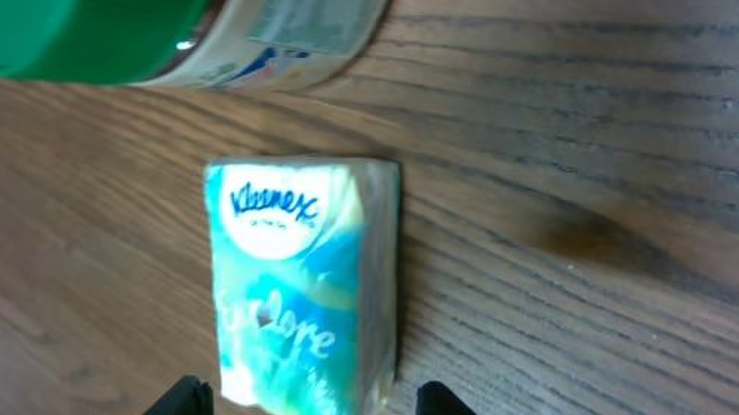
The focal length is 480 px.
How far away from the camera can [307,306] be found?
4.79 inches

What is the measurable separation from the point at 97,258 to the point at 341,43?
166 millimetres

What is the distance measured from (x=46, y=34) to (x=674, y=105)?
0.392 feet

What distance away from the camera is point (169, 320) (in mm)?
198

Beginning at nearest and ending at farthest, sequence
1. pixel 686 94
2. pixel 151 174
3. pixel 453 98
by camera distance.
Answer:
1. pixel 686 94
2. pixel 453 98
3. pixel 151 174

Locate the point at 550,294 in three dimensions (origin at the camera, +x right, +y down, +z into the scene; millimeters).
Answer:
(46, 22, 126)

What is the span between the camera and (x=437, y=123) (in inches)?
5.19

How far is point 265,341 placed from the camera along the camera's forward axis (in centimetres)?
12.9

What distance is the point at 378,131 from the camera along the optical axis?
0.140 m

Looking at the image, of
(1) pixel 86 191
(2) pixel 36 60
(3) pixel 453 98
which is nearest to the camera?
(2) pixel 36 60

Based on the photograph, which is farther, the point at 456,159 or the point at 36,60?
the point at 456,159

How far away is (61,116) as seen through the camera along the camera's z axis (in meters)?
0.207

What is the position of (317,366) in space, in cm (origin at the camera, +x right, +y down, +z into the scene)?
(-1.4, 4.1, 12.2)

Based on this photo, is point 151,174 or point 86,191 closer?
point 151,174

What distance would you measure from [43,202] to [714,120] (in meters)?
0.265

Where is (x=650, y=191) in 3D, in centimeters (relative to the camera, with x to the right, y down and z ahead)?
(6.2, -0.3, 11.3)

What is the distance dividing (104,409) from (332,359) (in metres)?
0.186

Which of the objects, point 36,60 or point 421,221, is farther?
point 421,221

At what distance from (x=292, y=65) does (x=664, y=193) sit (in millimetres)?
88

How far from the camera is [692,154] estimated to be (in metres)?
0.108

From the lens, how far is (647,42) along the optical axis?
109mm

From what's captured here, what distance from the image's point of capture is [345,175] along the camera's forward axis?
11.8cm

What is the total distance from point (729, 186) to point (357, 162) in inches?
3.15
